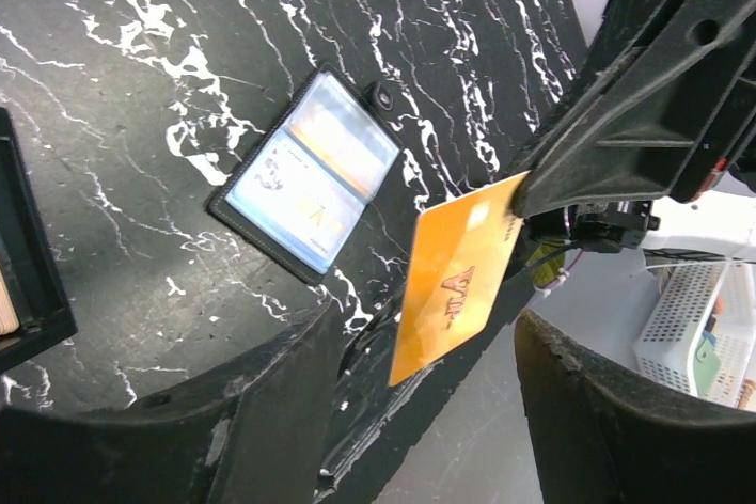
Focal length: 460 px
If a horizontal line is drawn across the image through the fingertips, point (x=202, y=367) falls below it.
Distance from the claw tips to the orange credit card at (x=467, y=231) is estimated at 2.8 cm.
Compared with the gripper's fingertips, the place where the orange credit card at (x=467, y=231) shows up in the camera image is higher.
